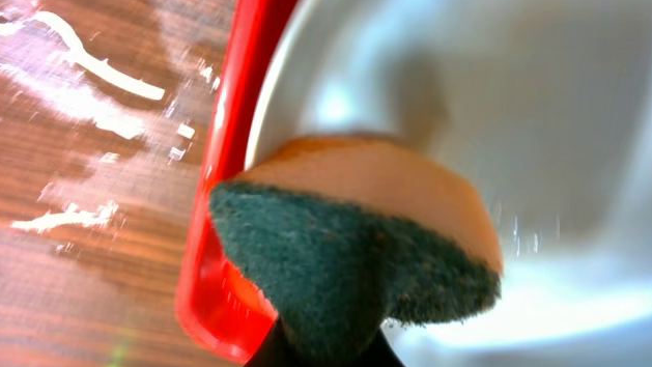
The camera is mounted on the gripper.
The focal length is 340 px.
Question: Find the distance between the spot at pixel (24, 328) and the camera. Answer in m. Leave out the unit.
Answer: 0.154

Question: Give me the range from the camera to the spot at pixel (520, 235). Answer in m. Leave out the unit.
Answer: 0.100

Question: Depth reading at the spot at pixel (16, 310) (m)? Leave out the unit.
Answer: 0.143

Question: How far from the camera would you say the spot at pixel (394, 49) is (m)? Leave out the unit.
Answer: 0.070

Question: Work out whether the spot at pixel (45, 313) or the spot at pixel (479, 175) is the more distant one.
Answer: spot at pixel (45, 313)

Question: How far back from the lens is the spot at pixel (182, 29) (m)? Leave out the unit.
Answer: 0.071

Question: Using depth, how far is the spot at pixel (520, 235) from the spot at pixel (479, 175) (m)? Leave out the unit.
Answer: 0.027

